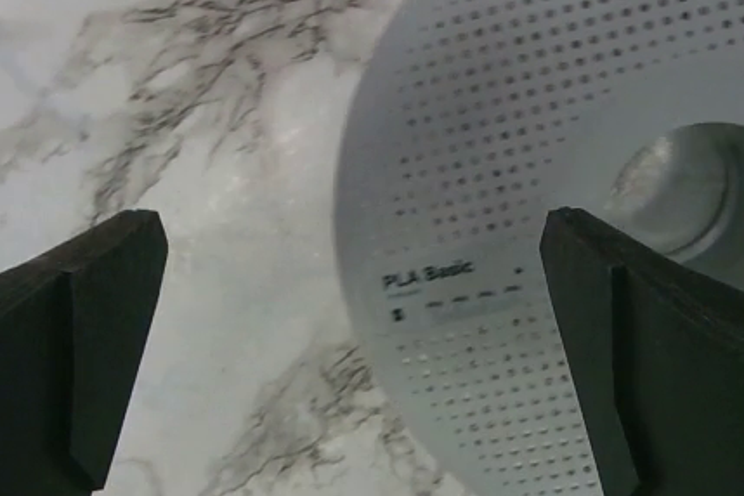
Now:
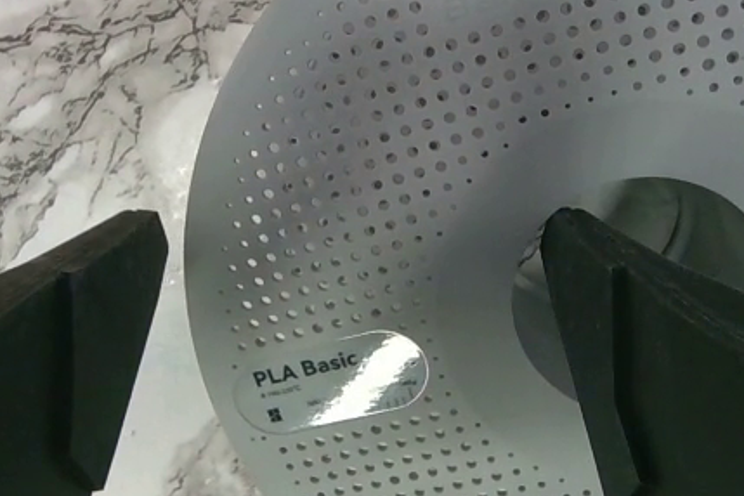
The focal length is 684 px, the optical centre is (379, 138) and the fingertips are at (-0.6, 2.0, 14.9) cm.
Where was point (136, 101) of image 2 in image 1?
[260, 69]
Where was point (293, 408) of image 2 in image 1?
[414, 309]
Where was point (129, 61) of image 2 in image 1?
[258, 34]
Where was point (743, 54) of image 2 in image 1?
out of view
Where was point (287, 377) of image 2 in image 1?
[411, 281]
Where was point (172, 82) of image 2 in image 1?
[293, 54]
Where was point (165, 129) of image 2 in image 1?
[283, 94]
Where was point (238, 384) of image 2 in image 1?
[369, 286]
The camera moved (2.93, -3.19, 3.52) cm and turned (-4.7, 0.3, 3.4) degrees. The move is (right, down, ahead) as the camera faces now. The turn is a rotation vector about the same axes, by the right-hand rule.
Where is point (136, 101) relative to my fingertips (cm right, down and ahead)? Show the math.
Match in image 1: (260, 69)
Lens distortion: small
Corrected for the turn = (260, 69) rotated by (4.7, -0.3, -3.4) degrees = (249, 19)
Shift in x = 249 - 136 = 113 px
Pixels from centre = 249 - 379 = -130 px
Depth = (focal length * move right - pixels from centre * move ahead) / shift = (684 * 2.93 - (-130) * 3.52) / 113 = (2004.12 - (-457.6)) / 113 = 2461.72 / 113 = 21.8 cm
Right of the camera = (x - centre x) * depth / focal length = (136 - 379) * 21.8 / 684 = -7.7 cm
Down from the camera = (y - centre y) * depth / focal length = (101 - 138) * 21.8 / 684 = -1.2 cm
From the fingertips = (right, down, depth) - fingertips = (-7.7, -1.2, 21.8) - (-0.6, 2.0, 14.9) = (-7.1, -3.2, 6.9) cm
Between the fingers? no
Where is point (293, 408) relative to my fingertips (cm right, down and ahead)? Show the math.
Match in image 1: (414, 309)
Lens distortion: small
Corrected for the turn = (414, 309) rotated by (4.7, -0.3, -3.4) degrees = (418, 248)
Shift in y = 248 - 408 = -160 px
Pixels from centre = 248 - 138 = 110 px
Depth = (focal length * move down - pixels from centre * move ahead) / shift = (684 * (-3.19) - 110 * 3.52) / (-160) = (-2181.96 - 387.2) / (-160) = -2569.16 / (-160) = 16.1 cm
Right of the camera = (x - centre x) * depth / focal length = (293 - 379) * 16.1 / 684 = -2.0 cm
Down from the camera = (y - centre y) * depth / focal length = (408 - 138) * 16.1 / 684 = 6.4 cm
From the fingertips = (right, down, depth) - fingertips = (-2.0, 6.4, 16.1) - (-0.6, 2.0, 14.9) = (-1.4, 4.4, 1.2) cm
Between the fingers? no
